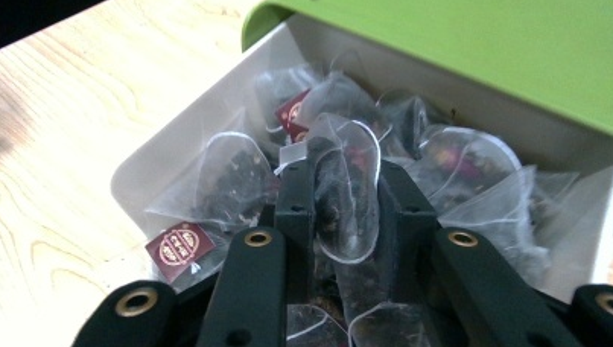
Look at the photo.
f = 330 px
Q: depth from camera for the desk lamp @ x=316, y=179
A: There isn't a desk lamp in this view.
Q: How far into the scene is the green lid @ x=472, y=43, counting from the camera?
A: 11.9 centimeters
Q: How far off is point x=63, y=268 from whoever took this picture?
A: 20.6 centimeters
Q: I want to know how far point x=295, y=186 is from the camera.
A: 8.8 centimeters
Q: Tell me if the white box @ x=149, y=169 is beyond 20 centimeters from the camera. Reply YES or NO.
A: NO
